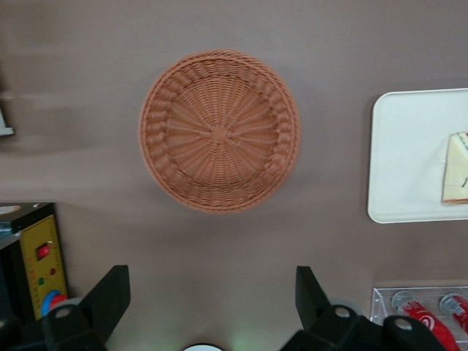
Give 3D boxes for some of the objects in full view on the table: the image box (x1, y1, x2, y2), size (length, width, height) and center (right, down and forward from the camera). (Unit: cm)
1. brown wicker basket: [139, 50, 300, 213], [28.2, 28.0, 6.1], [-2.6, -7.6, 53.9] cm

